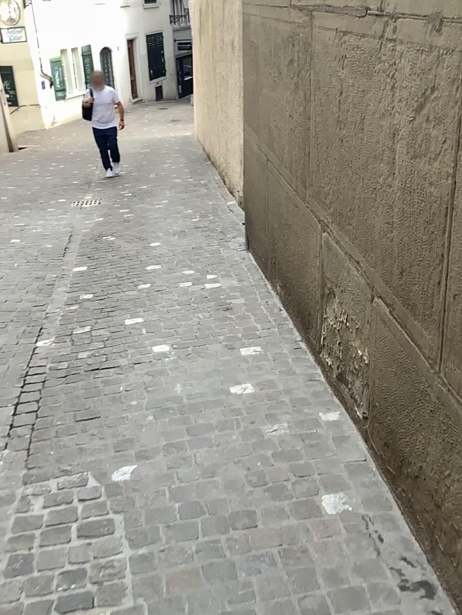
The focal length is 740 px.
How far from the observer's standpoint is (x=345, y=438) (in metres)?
2.89

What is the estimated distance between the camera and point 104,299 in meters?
4.85

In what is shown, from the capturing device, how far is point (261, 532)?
2.39m

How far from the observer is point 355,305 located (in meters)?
2.84

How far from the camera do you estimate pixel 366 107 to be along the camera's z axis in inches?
97.1

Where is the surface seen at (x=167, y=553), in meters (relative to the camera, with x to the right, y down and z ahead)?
(-0.20, 0.76, 2.33)

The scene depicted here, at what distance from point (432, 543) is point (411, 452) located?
268 mm

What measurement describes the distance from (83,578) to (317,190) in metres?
1.91

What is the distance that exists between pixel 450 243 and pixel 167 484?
1414 millimetres

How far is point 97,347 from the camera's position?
406 centimetres

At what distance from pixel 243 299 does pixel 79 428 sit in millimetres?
1705

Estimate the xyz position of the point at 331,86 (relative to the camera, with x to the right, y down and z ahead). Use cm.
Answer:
(40, -87, 290)

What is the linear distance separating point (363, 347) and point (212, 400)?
0.84 meters

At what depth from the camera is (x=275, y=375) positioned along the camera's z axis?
11.6ft

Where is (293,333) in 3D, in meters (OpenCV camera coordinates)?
(0.34, 0.14, 4.04)

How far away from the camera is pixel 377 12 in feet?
7.40

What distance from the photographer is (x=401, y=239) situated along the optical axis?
223 centimetres
